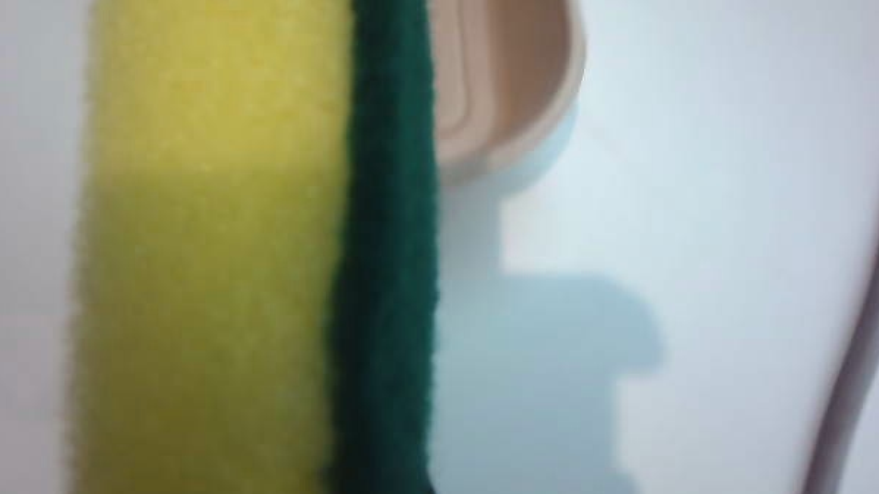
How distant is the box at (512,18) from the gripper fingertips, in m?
0.169 m
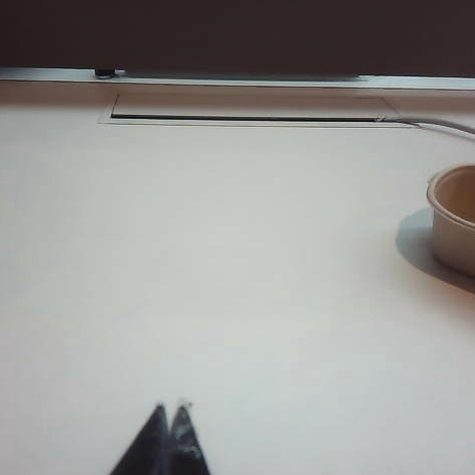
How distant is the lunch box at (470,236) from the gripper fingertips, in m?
0.282 m
